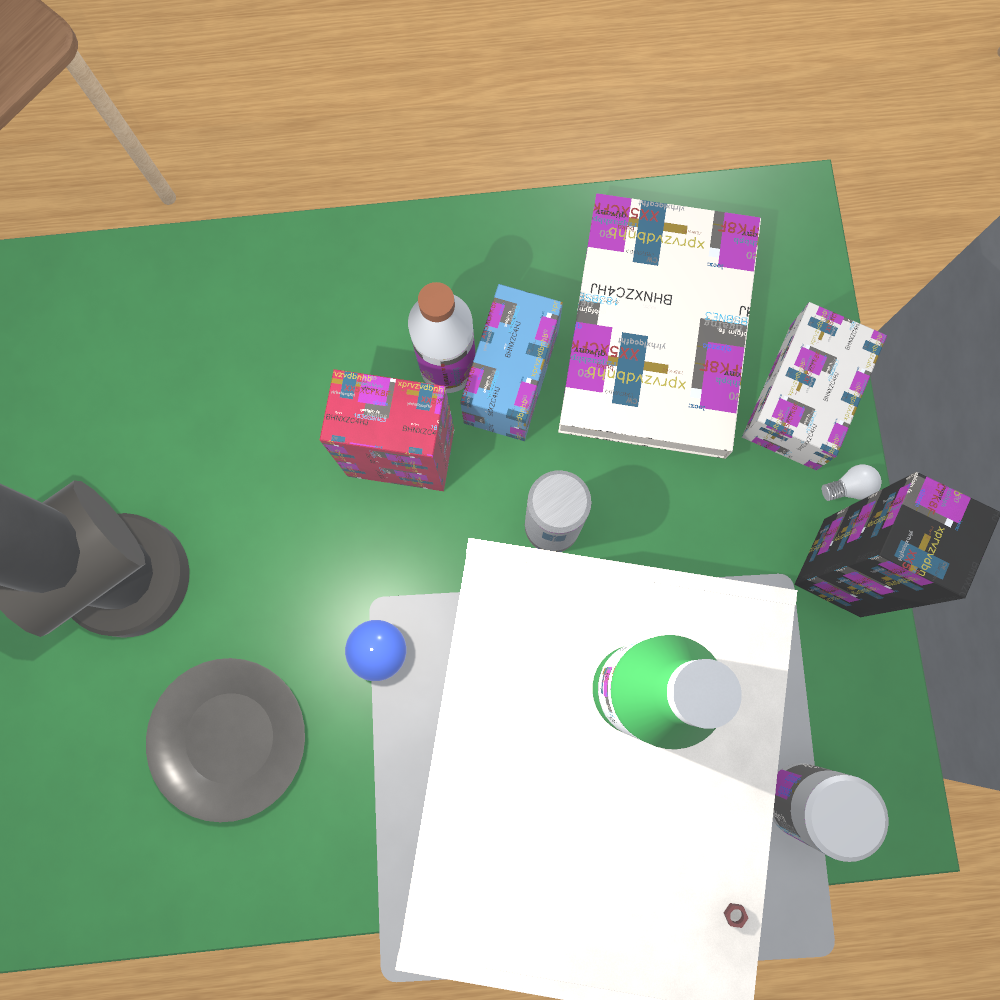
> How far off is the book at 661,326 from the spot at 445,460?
0.248 meters
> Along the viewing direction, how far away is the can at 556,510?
0.790 meters
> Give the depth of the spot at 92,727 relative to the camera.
0.891 meters
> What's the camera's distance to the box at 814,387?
0.884 meters
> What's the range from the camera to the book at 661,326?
0.929 meters
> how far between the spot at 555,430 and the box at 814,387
0.245 meters
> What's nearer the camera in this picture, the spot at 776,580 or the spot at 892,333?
the spot at 776,580
